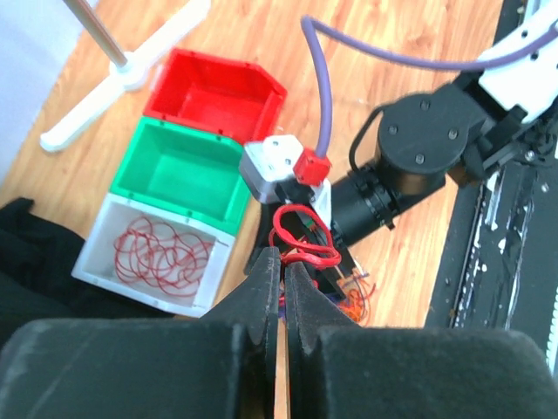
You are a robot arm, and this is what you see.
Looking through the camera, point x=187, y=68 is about 59.8 cm away.
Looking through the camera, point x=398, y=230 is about 54.5 cm away.
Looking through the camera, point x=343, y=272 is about 34.3 cm away.
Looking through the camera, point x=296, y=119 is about 60.8 cm away.
